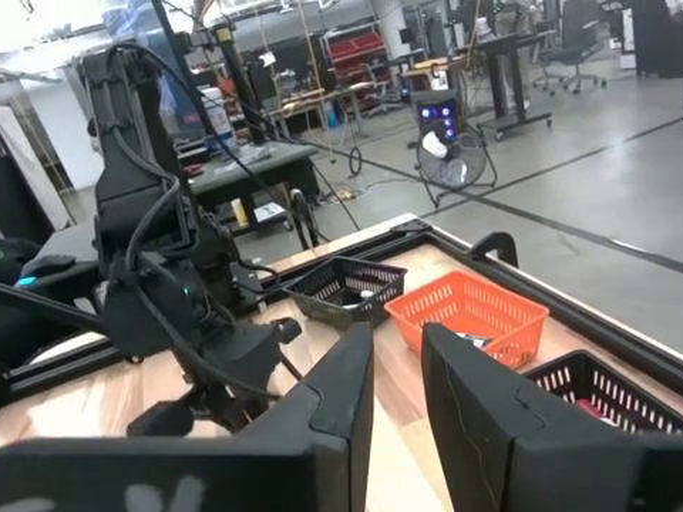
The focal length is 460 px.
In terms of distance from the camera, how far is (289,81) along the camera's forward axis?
473.6 cm

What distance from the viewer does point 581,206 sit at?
2.845 m

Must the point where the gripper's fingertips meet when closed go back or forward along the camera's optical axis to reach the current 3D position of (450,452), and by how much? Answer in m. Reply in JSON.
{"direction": "back", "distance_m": 0.025}

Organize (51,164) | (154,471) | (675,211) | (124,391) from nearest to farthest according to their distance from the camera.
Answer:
(154,471), (124,391), (675,211), (51,164)

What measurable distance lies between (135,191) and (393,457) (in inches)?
12.71

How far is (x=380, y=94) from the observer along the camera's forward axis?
4885 mm

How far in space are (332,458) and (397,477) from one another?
1.257 feet

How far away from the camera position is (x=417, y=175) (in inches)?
159.76

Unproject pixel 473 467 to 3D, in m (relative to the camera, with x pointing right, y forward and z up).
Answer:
(0.021, 0.073, -0.034)

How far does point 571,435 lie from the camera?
0.057 meters

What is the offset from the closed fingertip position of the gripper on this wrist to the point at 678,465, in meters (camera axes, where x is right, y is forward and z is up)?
(0.014, -0.073, 0.002)

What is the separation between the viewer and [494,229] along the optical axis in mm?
2866

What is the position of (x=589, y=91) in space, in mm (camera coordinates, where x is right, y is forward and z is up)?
(2813, 5145, 1861)

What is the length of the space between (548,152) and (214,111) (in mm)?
3327

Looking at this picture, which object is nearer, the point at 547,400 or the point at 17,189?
the point at 547,400

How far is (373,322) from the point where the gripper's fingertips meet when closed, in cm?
49.9

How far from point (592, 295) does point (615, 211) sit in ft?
3.087

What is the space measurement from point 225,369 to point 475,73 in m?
5.021

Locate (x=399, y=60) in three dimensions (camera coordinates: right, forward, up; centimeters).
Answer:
(58.7, 467.7, 198.7)

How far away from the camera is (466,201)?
3441 millimetres

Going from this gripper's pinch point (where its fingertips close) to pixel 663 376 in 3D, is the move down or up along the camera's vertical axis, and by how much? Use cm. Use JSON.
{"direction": "down", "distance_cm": 8.7}

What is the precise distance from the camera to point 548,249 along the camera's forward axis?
247.5cm

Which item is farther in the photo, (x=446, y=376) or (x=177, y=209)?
(x=177, y=209)

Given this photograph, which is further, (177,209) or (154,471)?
(177,209)

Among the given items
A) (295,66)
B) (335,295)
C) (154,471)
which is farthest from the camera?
(295,66)

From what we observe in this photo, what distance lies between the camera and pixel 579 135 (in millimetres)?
4138

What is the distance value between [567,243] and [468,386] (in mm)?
2680
